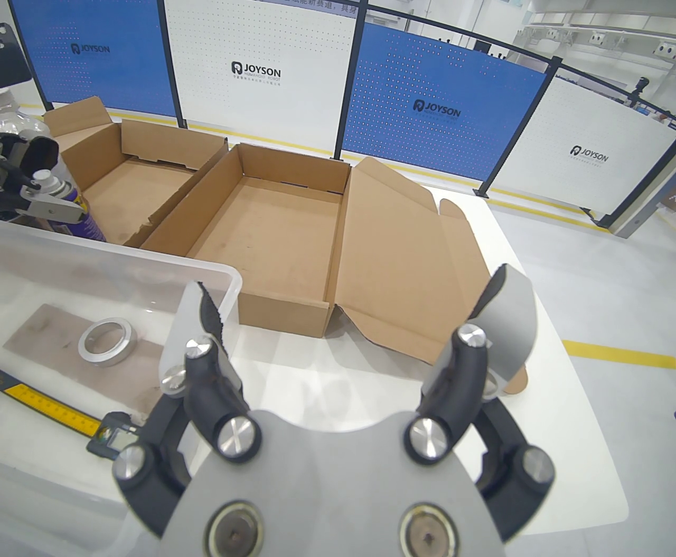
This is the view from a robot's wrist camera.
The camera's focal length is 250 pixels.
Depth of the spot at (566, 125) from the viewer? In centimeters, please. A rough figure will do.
Its depth is about 193 centimeters.

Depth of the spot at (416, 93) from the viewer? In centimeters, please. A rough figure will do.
Its depth is about 195 centimeters.

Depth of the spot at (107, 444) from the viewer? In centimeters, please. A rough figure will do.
Its depth is about 19 centimeters.

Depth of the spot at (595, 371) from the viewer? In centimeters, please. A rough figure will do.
Its depth is about 124 centimeters.

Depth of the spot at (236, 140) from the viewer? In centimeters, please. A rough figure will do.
Its depth is about 229 centimeters.

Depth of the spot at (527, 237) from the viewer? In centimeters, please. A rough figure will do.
Its depth is about 200 centimeters.

